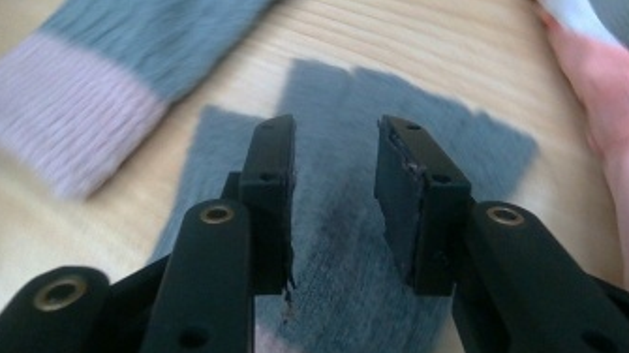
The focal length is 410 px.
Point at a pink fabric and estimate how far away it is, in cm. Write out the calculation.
Pixel: (61, 106)
Edge pixels: (18, 156), (95, 53)
Span in the image = sqrt((95 - 18)**2 + (156 - 53)**2) = 129 px
Real span ~ 5.7 cm
Distance from the camera = focal length * real span / span in the image = 410 * 5.7 / 129 = 18.1 cm
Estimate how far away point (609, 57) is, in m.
0.134
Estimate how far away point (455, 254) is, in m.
0.074
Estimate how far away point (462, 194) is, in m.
0.072
